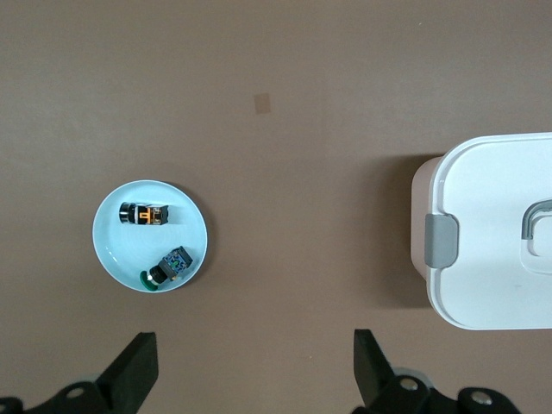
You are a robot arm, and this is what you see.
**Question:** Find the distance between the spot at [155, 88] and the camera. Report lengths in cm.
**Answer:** 52

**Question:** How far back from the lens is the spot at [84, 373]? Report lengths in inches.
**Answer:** 23

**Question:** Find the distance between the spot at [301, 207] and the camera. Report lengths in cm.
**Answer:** 54

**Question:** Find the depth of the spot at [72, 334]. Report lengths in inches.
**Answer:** 23

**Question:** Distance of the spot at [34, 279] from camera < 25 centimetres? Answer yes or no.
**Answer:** no

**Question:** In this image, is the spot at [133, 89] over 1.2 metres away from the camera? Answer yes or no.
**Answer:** no

